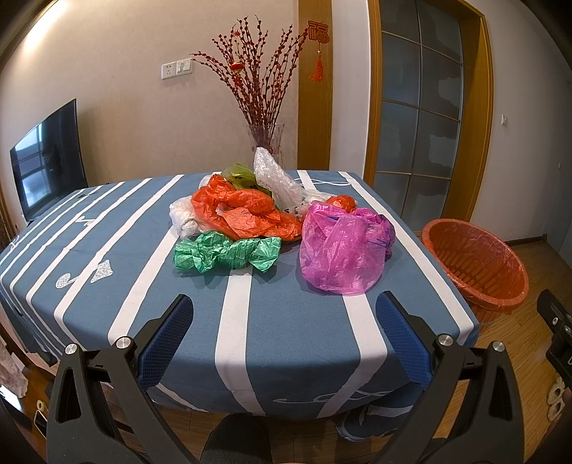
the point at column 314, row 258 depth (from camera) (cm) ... 24.7
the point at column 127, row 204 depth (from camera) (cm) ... 46.4
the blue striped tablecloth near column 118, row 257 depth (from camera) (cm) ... 28.1
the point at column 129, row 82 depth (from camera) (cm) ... 74.9
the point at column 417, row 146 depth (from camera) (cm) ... 130.7
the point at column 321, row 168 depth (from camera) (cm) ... 107.6
